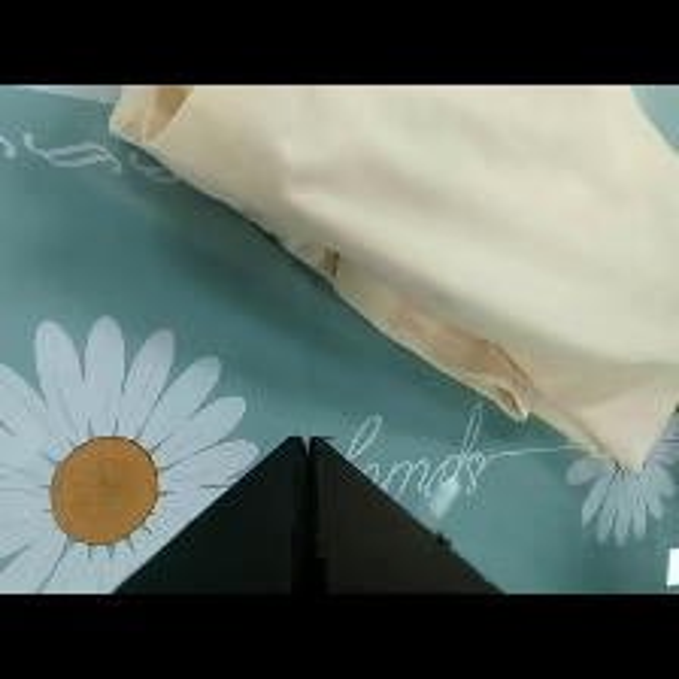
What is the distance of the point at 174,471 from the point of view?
0.27 metres

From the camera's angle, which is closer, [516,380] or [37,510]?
[37,510]

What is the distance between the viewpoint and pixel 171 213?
260 mm

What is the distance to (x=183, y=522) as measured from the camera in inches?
10.59

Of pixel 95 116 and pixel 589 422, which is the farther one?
pixel 589 422

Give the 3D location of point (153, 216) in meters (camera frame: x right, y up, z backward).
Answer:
(-0.058, 0.047, -0.257)

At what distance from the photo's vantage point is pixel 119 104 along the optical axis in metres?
0.25

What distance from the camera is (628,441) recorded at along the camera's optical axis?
0.41 meters

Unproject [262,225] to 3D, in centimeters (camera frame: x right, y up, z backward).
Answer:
(-2.1, 4.8, -27.8)

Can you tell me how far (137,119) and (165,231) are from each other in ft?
0.13

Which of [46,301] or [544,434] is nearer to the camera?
[46,301]

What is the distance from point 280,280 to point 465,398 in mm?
117

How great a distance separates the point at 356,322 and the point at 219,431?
76 mm

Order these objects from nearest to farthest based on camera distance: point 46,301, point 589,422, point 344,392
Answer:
point 46,301
point 344,392
point 589,422

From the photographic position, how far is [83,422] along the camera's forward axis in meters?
0.25

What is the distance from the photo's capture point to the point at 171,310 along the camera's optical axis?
26.2 centimetres

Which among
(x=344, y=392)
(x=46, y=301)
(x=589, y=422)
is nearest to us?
(x=46, y=301)

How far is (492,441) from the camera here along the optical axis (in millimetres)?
362

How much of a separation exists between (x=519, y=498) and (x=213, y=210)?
0.720 ft

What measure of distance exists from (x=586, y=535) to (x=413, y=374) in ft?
0.54

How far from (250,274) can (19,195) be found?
0.284ft

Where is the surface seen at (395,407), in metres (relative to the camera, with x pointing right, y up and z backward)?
(0.035, -0.025, -0.325)

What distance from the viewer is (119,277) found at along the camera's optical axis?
251mm
